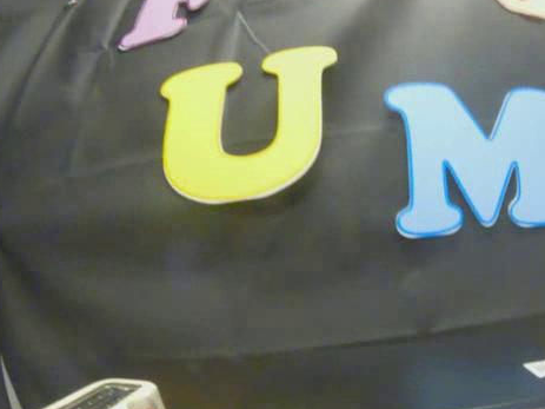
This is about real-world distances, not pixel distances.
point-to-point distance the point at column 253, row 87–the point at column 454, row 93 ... 40.0 cm
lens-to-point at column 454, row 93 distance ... 65.6 cm
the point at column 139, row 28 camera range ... 90.1 cm
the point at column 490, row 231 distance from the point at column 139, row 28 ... 104.5 cm
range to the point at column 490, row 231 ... 58.2 cm
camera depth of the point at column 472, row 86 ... 65.3 cm
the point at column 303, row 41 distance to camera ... 75.4 cm
